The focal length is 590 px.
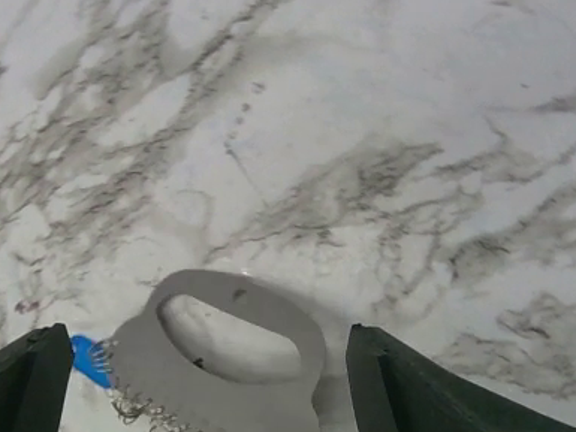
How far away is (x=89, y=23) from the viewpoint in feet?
1.227

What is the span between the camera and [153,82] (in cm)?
34.8

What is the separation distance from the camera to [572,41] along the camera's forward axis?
10.05 inches

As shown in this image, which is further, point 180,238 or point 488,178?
point 180,238

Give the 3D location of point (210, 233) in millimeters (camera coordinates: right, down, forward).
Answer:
(-43, 10, 324)

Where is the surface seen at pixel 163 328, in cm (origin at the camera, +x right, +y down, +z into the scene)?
(-7.2, 6.5, 33.2)

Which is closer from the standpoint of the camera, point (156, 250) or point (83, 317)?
point (156, 250)

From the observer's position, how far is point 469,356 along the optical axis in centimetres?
26.2

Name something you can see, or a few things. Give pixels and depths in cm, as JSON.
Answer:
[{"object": "blue key", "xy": [89, 355], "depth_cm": 35.4}]

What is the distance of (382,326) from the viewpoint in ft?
0.916

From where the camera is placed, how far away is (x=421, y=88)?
0.919 feet

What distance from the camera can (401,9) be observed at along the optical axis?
287mm

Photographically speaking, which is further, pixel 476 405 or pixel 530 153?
pixel 530 153

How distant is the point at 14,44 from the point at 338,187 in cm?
26.7

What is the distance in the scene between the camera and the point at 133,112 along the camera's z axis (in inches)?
13.90

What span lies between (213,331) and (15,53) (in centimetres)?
24.8

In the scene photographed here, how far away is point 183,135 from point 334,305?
13.1cm

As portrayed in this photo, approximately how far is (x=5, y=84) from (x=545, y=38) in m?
0.341
